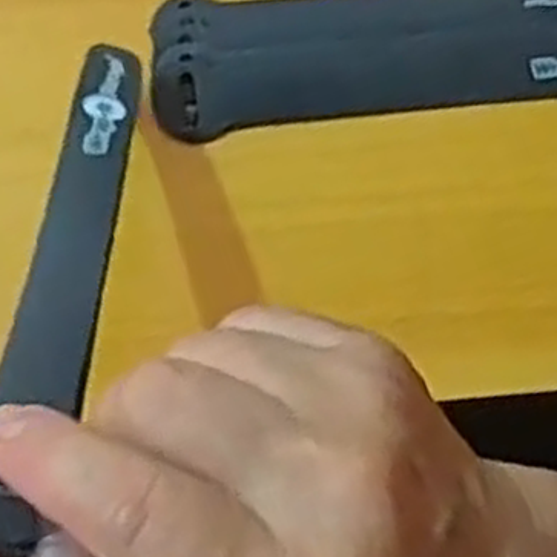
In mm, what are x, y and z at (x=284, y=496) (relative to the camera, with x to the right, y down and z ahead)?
(1, 40, 215)

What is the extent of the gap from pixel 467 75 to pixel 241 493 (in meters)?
0.232

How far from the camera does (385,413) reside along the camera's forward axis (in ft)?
0.748

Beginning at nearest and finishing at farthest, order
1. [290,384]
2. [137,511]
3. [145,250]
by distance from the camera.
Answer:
[137,511]
[290,384]
[145,250]

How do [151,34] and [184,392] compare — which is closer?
[184,392]

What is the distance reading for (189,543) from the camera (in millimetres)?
208

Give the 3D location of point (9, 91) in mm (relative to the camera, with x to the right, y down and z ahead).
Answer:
(-93, -65, 390)

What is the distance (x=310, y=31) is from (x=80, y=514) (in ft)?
0.785

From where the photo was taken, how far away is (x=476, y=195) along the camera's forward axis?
39.5cm

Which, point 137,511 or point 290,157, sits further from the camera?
point 290,157

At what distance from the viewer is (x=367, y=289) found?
38.4 cm

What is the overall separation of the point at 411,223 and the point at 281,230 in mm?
45

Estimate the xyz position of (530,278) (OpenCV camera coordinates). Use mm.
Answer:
(85, 0, 393)

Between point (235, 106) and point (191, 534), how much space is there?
8.28 inches

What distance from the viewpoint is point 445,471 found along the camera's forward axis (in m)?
0.241

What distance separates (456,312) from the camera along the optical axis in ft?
1.269

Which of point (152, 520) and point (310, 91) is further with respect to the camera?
point (310, 91)

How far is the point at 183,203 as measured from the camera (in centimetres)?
38.5

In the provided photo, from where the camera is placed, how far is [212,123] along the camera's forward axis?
1.280ft

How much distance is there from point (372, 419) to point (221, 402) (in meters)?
0.029

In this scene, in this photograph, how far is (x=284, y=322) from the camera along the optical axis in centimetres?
25.1

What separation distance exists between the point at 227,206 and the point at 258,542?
0.623 feet

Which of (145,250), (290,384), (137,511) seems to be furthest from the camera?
(145,250)
